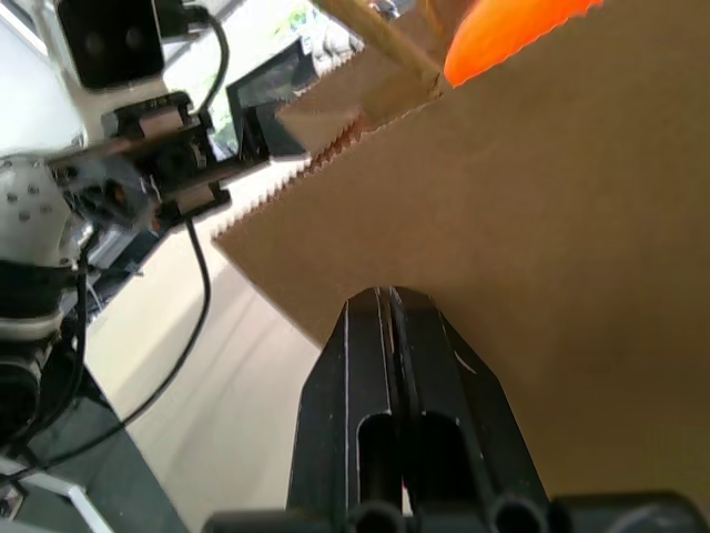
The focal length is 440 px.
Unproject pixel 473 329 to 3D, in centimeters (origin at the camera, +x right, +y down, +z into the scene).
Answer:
(2.6, 1.3, 9.1)

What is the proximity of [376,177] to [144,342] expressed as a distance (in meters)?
0.41

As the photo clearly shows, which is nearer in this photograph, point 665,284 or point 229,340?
point 665,284

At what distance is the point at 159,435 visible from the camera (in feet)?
1.06

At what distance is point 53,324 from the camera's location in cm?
28.9

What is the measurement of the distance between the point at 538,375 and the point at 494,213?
35 millimetres

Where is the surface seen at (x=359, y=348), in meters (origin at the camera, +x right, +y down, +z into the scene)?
(0.002, 0.013, 0.073)

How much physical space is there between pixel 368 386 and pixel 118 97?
0.18 meters

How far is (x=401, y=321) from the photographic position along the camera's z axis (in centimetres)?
7.9

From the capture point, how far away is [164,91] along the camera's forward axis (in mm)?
192

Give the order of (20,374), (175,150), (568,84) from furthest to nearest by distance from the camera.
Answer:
(20,374) > (175,150) > (568,84)

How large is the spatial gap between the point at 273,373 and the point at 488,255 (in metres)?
0.24

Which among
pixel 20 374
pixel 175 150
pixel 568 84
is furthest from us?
pixel 20 374

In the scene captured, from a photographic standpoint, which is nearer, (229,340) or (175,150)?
(175,150)

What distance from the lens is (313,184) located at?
0.10 m

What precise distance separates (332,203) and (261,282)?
30 mm

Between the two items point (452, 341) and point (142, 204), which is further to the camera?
point (142, 204)

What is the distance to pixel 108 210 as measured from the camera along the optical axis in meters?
0.20

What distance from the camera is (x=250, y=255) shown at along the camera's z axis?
0.11m

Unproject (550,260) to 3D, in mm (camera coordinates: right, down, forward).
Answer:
(39, -1, 85)

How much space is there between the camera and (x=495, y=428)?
62 millimetres

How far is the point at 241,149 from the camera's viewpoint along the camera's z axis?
0.21 m
